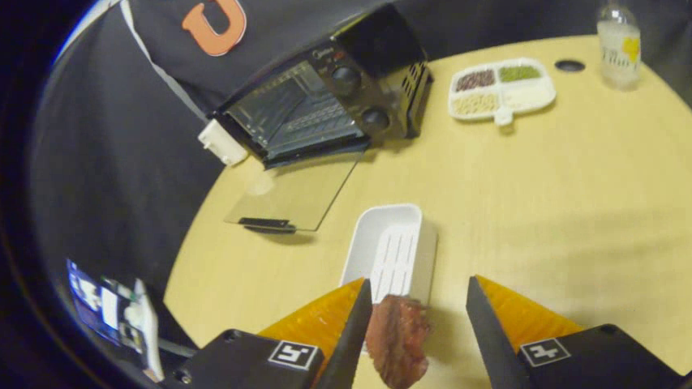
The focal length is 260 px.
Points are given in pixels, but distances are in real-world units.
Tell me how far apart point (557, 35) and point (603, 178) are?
1.747 ft

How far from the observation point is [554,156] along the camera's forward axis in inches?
8.25

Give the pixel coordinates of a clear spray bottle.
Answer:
(617, 33)

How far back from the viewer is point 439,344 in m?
0.171

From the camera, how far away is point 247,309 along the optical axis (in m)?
0.342

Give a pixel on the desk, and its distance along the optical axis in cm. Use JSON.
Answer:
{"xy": [583, 207], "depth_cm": 16.1}

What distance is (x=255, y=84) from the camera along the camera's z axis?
35.2 centimetres

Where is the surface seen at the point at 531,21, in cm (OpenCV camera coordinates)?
(39.5, -47.6, 35.7)

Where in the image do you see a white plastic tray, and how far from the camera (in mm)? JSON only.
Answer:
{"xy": [388, 254], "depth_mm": 248}

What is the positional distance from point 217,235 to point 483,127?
0.606 metres

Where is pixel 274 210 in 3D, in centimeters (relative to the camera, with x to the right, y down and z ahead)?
(-13.5, 3.4, 47.6)

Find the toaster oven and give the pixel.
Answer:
(328, 98)

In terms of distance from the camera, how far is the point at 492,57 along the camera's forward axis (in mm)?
380

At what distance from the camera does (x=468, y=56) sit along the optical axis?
1.431 ft

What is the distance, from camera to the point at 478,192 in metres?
0.248

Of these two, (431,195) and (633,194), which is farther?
(431,195)

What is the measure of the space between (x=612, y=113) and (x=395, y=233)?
321mm

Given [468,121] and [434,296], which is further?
[468,121]

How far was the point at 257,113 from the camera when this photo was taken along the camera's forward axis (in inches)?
20.29

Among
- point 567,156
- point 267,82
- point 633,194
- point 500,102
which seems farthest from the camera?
point 267,82

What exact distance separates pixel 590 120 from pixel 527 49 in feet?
0.883
